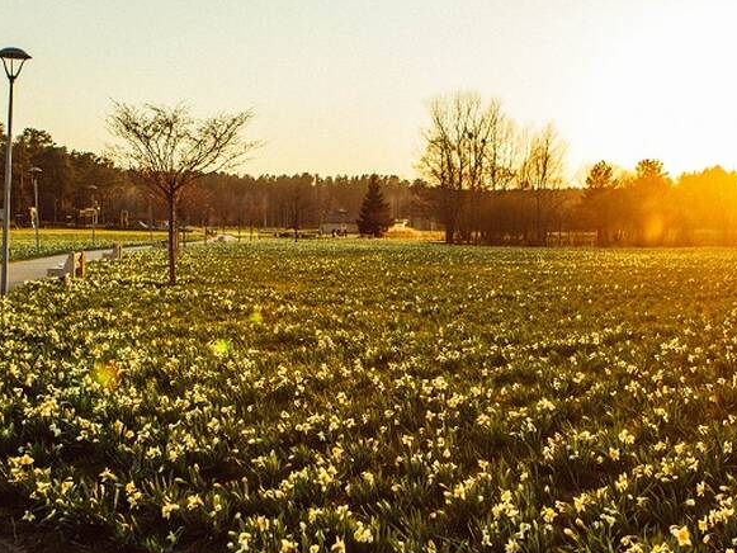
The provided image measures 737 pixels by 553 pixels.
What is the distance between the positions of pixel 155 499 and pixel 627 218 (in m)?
75.7

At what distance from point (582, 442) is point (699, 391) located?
251 cm

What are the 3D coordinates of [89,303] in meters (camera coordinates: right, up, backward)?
(-7.23, -0.72, -18.35)

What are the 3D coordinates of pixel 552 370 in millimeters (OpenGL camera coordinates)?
(2689, -1379, -9184)

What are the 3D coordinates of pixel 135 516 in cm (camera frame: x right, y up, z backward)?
(-180, -189, -543)

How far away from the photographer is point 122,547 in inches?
200

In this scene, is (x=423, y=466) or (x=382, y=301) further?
(x=382, y=301)

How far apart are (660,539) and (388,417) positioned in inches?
145

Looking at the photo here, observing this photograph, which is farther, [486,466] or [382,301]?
[382,301]

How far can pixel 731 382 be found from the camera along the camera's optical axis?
7880 mm

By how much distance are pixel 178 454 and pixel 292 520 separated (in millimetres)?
1782

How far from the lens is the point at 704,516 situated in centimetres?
444

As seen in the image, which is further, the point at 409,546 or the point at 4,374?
the point at 4,374

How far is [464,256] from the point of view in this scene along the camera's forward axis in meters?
42.9

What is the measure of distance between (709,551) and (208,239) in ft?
255

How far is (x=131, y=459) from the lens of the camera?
6.54 meters

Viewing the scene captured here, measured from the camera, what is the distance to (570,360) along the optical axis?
9.87 metres

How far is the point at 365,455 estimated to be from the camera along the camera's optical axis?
619 cm

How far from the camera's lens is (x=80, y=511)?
5534 mm

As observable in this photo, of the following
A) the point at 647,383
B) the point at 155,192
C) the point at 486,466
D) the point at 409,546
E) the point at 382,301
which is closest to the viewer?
the point at 409,546

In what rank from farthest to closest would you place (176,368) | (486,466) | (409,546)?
1. (176,368)
2. (486,466)
3. (409,546)

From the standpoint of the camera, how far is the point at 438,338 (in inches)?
487

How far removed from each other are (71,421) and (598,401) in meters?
5.95
